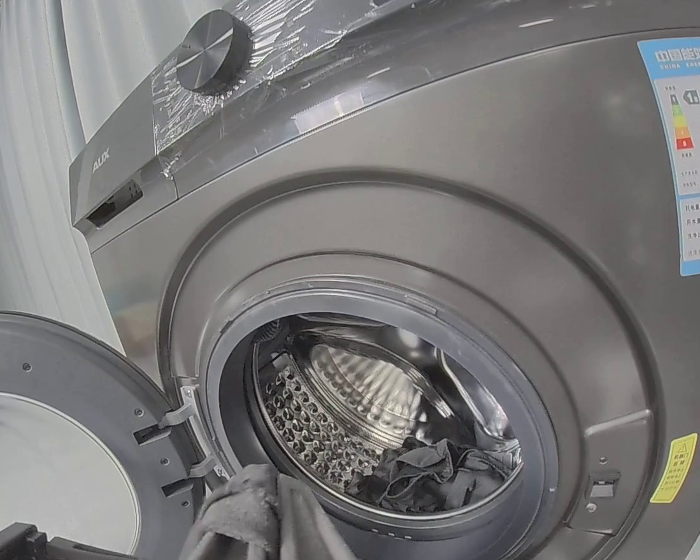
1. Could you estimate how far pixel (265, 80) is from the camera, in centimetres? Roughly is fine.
Approx. 18 cm.
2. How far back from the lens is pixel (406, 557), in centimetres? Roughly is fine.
Approx. 29 cm.
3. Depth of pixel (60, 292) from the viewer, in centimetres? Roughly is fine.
Approx. 127 cm.
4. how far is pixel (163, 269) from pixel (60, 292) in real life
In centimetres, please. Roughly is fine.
Approx. 163 cm.
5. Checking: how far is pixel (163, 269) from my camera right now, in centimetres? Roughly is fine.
Approx. 28 cm.
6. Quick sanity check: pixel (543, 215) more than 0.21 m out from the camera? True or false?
False.
